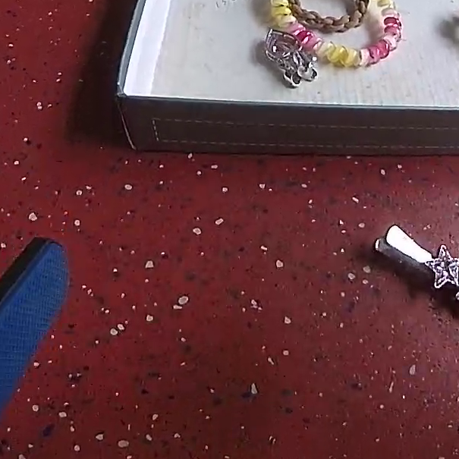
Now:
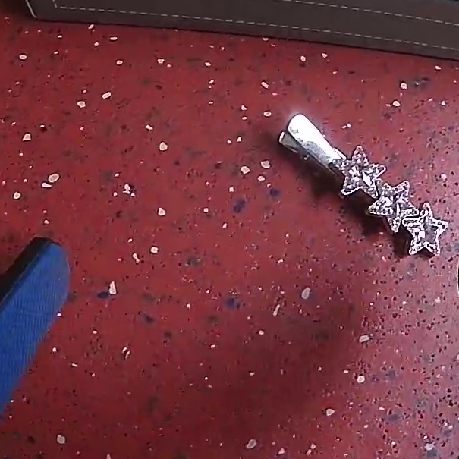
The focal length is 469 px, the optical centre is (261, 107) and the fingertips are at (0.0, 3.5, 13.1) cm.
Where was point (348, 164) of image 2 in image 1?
[436, 262]
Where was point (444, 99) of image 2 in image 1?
out of view
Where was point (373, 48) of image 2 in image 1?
[438, 154]
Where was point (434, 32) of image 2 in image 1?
out of view
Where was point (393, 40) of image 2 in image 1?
[455, 147]
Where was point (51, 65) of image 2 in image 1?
[159, 195]
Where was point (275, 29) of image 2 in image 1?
[356, 149]
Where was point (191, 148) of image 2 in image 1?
[304, 263]
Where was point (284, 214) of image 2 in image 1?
[387, 309]
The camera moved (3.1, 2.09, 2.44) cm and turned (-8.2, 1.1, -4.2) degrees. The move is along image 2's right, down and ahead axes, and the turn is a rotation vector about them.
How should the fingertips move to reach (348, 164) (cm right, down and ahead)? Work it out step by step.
Match in image 1: (436, 262)
Lens distortion: too large to triangulate
Depth: about 14.0 cm
Right of the camera = (x - centre x) * depth / focal length = (348 - 261) * 14.0 / 469 = 2.6 cm
Down from the camera = (y - centre y) * depth / focal length = (164 - 107) * 14.0 / 469 = 1.7 cm
From the fingertips = (right, down, depth) - fingertips = (2.6, 1.7, 14.0) - (0.0, 3.5, 13.1) = (2.6, -1.8, 0.9) cm
Between the fingers? maybe
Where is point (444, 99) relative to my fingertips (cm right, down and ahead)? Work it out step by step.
Match in image 1: out of view, so can't triangulate
Depth: about 16.7 cm
Right of the camera: about 6.9 cm
Down from the camera: about -0.3 cm
From the fingertips = (right, down, depth) - fingertips = (6.9, -0.3, 16.7) - (0.0, 3.5, 13.1) = (6.9, -3.8, 3.6) cm
Between the fingers? no
